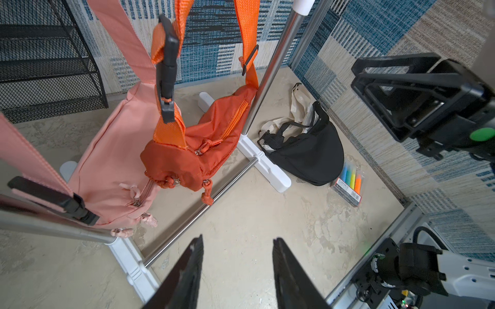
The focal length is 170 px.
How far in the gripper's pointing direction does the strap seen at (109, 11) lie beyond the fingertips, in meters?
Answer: 0.147m more.
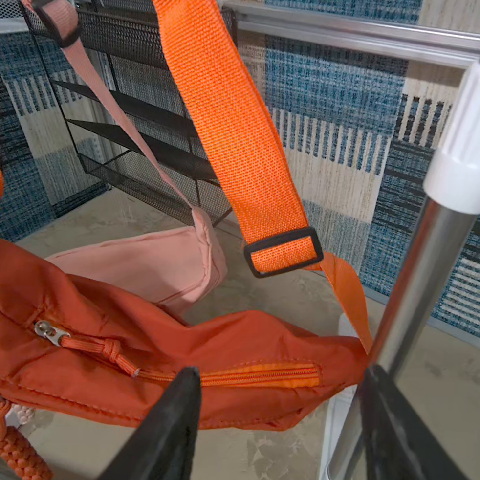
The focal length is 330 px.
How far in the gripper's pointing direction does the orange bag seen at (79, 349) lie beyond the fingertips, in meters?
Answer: 0.096m more.
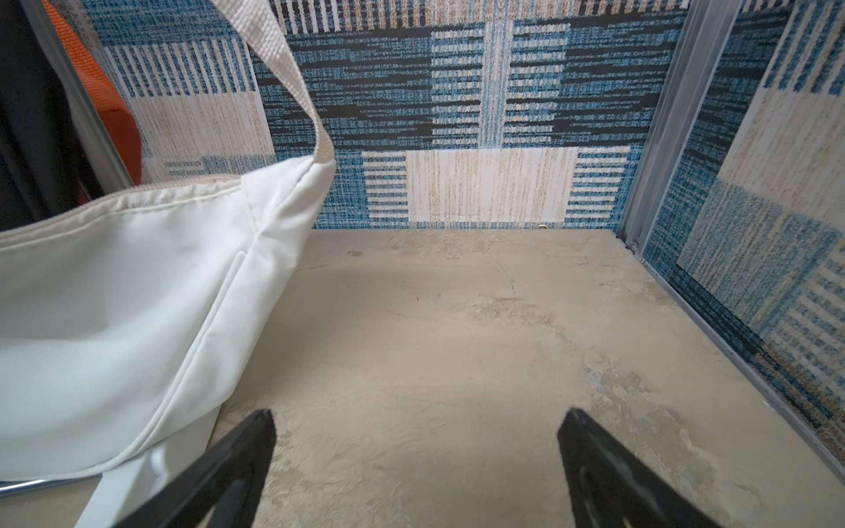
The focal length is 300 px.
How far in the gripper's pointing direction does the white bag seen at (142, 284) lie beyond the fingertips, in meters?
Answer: 0.062m more.
